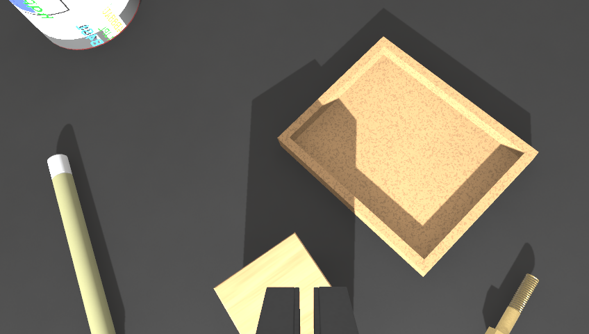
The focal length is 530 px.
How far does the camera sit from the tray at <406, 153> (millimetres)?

265 mm

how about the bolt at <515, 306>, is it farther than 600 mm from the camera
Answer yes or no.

no

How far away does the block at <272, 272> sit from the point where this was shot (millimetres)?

210 mm

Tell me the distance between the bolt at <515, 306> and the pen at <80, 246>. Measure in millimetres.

208 mm

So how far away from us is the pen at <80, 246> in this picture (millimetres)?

266 mm

